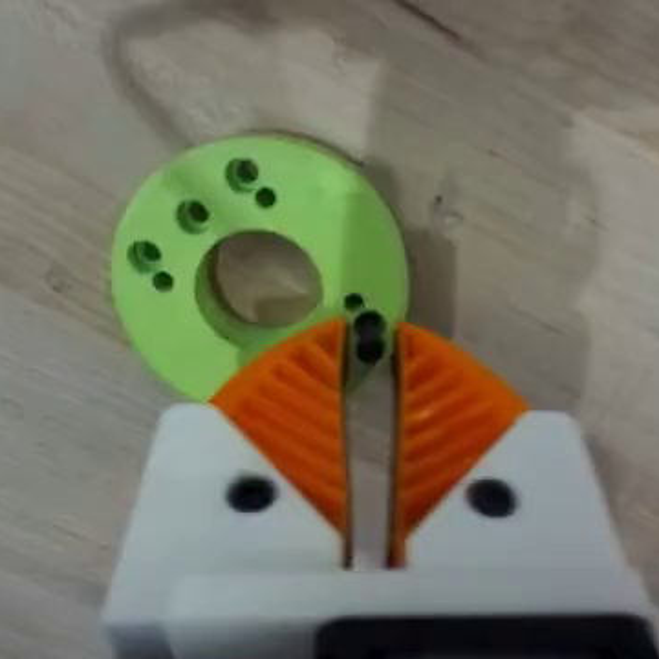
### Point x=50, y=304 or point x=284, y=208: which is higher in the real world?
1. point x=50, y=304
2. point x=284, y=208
2.

